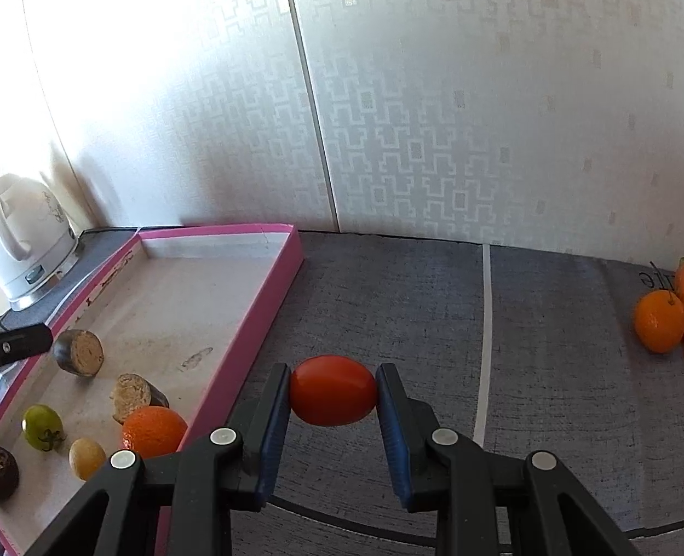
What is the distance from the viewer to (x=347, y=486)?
0.13 metres

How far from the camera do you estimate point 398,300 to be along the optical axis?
217 mm

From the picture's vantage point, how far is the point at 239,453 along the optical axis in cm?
7.3

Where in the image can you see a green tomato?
(42, 426)

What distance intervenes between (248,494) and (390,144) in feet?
0.73

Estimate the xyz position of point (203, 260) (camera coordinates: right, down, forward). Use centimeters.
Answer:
(-12.6, -1.6, 28.8)

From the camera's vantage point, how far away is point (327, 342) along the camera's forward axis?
19.9 centimetres

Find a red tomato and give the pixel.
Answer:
[333,397]

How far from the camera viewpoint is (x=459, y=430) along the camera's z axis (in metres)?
0.14

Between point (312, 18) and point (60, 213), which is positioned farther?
point (60, 213)

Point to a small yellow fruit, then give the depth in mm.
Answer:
(87, 458), 127 mm

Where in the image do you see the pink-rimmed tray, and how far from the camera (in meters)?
[253, 328], 0.193 meters

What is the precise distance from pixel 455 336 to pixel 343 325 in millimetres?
69

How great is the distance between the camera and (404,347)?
0.19 metres

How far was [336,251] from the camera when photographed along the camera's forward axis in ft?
0.87

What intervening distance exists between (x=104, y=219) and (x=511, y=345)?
517mm

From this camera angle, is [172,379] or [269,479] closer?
[269,479]

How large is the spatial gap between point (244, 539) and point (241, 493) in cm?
8.9

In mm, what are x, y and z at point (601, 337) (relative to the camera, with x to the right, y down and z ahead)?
(161, 36, 160)

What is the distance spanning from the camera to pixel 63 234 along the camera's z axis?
0.34 m

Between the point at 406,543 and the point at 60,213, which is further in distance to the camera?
the point at 60,213
